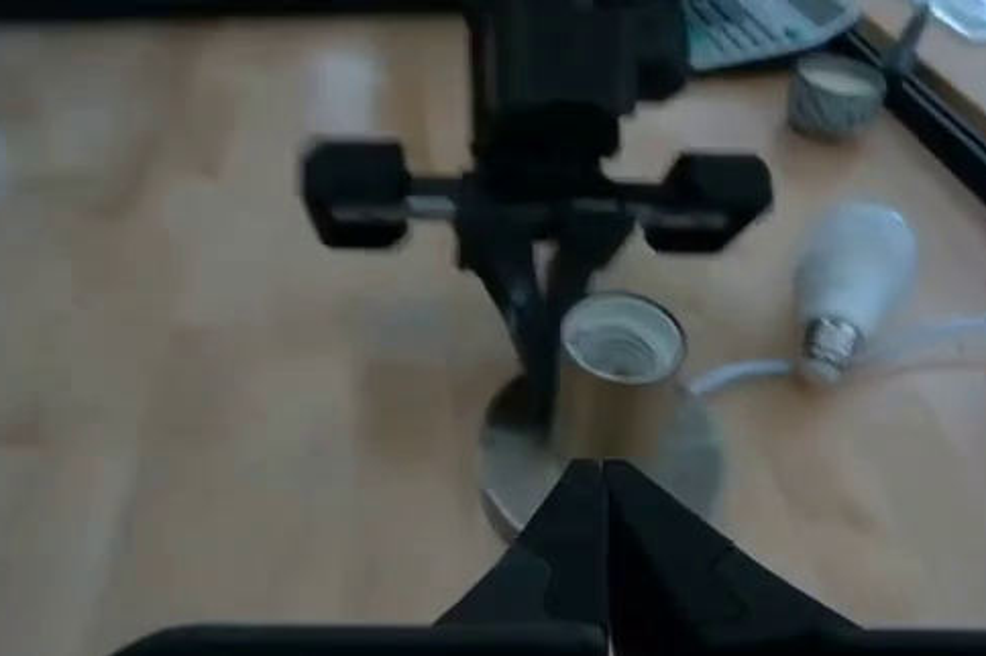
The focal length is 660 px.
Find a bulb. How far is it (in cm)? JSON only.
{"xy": [856, 274], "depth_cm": 29.1}
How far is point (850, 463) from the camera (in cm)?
27.9
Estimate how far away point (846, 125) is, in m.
0.44
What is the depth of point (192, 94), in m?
0.47
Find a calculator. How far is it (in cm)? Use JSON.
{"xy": [746, 31], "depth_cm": 52.3}
